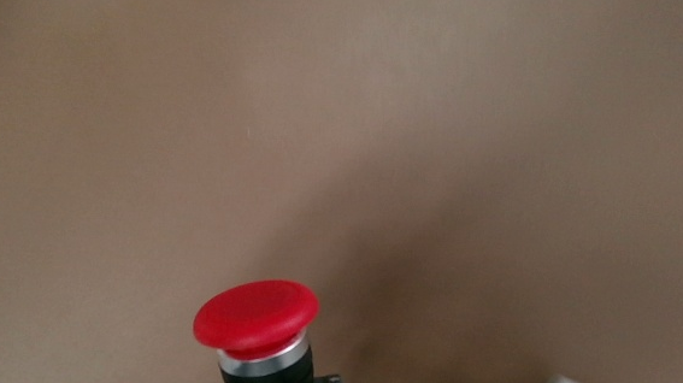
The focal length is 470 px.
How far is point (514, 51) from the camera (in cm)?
33.9
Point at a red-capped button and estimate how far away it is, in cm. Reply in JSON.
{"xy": [252, 320], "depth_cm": 13.9}
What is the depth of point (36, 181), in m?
0.43
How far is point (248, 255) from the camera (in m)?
0.42
